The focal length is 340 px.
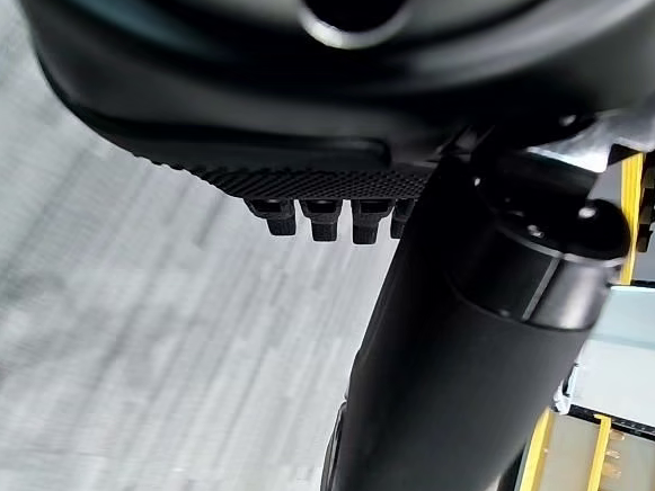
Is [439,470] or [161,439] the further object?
[161,439]

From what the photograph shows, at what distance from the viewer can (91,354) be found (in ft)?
1.983

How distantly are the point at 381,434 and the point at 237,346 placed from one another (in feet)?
2.669

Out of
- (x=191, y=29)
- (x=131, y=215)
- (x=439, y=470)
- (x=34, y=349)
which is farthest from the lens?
(x=131, y=215)

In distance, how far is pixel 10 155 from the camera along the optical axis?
52.3cm

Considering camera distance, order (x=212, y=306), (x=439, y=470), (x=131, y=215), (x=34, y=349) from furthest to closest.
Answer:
(x=212, y=306)
(x=131, y=215)
(x=34, y=349)
(x=439, y=470)

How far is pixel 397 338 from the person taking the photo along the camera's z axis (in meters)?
0.067

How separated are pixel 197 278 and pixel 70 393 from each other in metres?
0.281

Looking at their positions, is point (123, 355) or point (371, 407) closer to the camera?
point (371, 407)

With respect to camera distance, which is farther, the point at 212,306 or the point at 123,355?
the point at 212,306

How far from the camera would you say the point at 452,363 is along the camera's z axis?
6.0cm

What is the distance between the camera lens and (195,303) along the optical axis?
741 mm

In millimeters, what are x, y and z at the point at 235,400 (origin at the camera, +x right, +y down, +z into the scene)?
(-226, 383, 836)

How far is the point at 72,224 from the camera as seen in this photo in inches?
22.81

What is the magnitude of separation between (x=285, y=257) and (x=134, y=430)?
0.490m

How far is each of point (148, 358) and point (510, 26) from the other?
30.34 inches

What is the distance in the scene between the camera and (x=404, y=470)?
0.239 ft

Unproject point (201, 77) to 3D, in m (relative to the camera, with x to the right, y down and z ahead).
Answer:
(-0.018, -0.023, 0.051)

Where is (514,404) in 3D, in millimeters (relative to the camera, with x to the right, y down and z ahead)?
(35, 30, 60)

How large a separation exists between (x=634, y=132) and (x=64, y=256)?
27.56 inches

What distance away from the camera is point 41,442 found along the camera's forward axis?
0.554 m

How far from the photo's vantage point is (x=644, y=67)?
0.145ft

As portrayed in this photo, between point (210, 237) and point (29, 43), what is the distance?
39.8 centimetres
